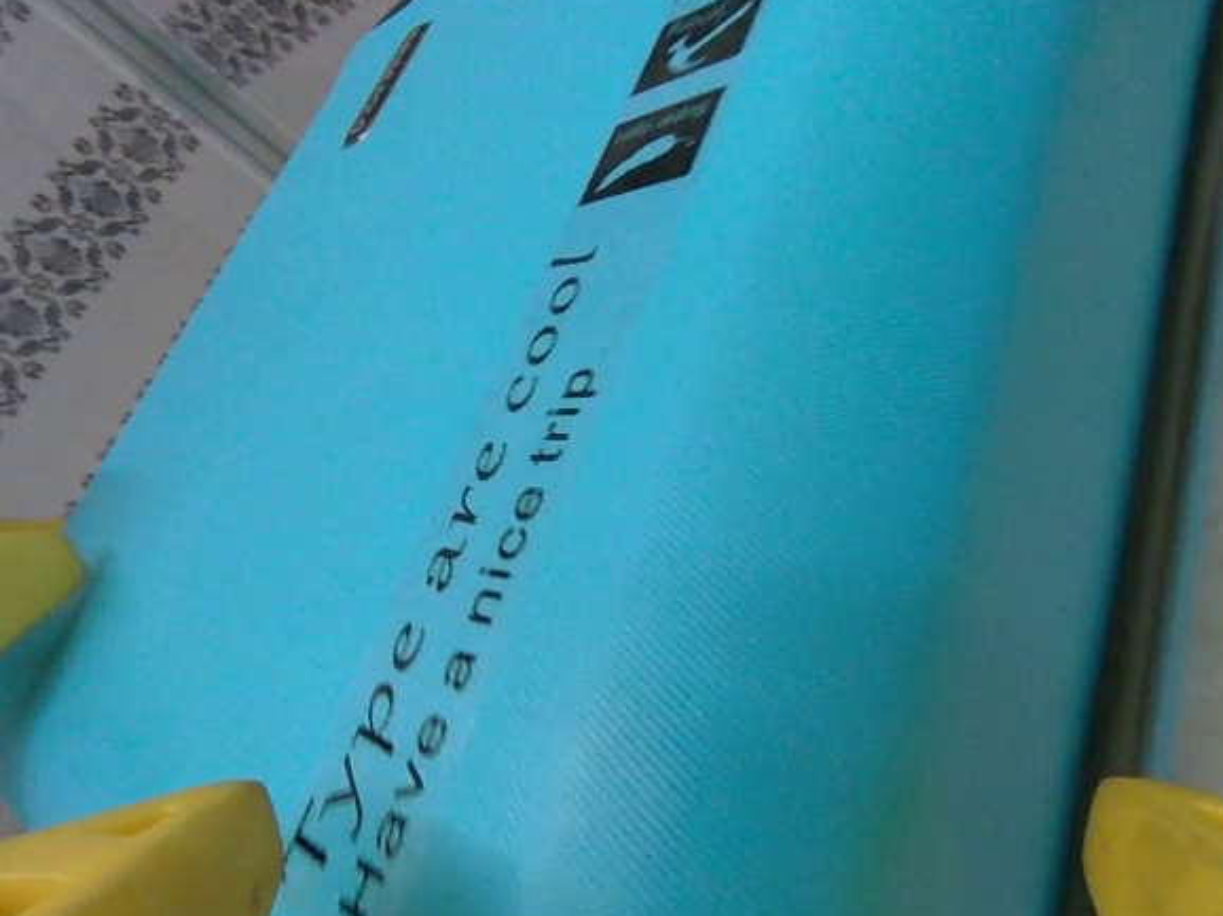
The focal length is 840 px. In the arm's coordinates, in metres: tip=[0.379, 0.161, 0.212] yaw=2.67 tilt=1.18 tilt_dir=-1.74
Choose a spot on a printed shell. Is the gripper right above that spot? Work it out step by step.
Printed shell: pixel (637, 521)
Spot straight below the gripper: (683, 822)
Gap right in the image ≈ 0.002 m
Gap up in the image ≈ 0.034 m
Image right, in the arm's axes = (cos(yaw), sin(yaw)) = (cos(2.67), sin(2.67)) = (-0.891, 0.454)
Image up, in the arm's axes = (-sin(yaw), cos(yaw)) = (-0.454, -0.891)
Move = gap right × image right + gap up × image up = 0.002 × (-0.891, 0.454) + 0.034 × (-0.454, -0.891) = (-0.017, -0.029) m
New position = tip + move = (0.379, 0.161) + (-0.017, -0.029) = (0.362, 0.132) m
Distance to move = √((-0.017)² + (-0.029)²) = 0.034 m
Lined up (within 0.02 m)? 0.034 ≥ 0.02, so no
